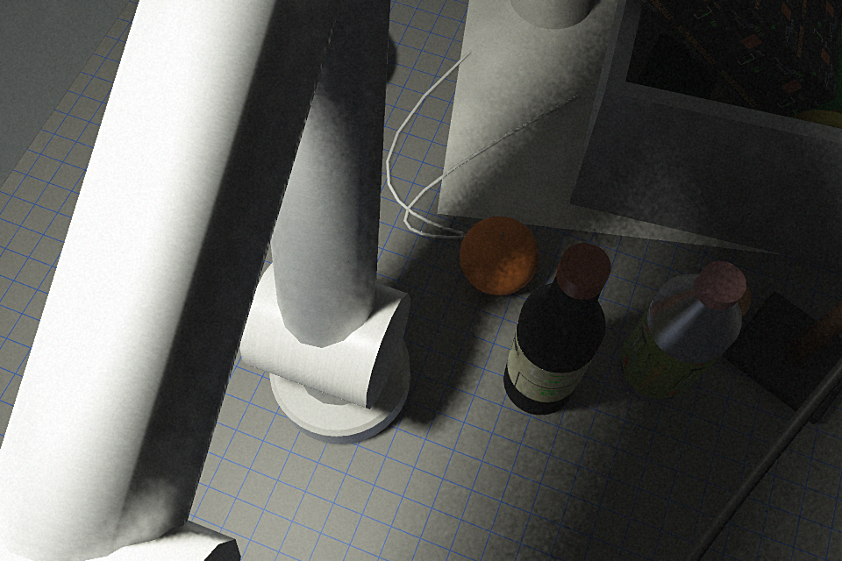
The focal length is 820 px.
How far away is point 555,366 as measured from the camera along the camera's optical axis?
0.572 meters

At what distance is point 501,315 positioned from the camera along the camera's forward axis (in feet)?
2.382

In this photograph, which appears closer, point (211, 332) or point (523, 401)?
point (211, 332)

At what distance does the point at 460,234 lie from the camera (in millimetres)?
757

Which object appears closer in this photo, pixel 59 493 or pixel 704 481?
pixel 59 493

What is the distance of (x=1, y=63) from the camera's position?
1.623m

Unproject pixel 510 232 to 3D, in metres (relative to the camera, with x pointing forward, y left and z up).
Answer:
(0.689, -0.074, 0.040)

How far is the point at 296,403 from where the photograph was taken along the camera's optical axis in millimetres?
659

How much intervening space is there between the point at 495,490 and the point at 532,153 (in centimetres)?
32.2

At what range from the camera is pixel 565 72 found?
0.833 m

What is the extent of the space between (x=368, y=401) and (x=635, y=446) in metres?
0.241

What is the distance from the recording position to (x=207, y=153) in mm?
267

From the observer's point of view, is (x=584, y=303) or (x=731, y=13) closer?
(x=584, y=303)

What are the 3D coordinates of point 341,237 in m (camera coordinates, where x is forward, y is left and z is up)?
(0.466, 0.045, 0.024)

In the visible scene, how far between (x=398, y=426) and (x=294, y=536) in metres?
0.120

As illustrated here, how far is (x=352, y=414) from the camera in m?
0.655

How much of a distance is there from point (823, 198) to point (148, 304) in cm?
57.2
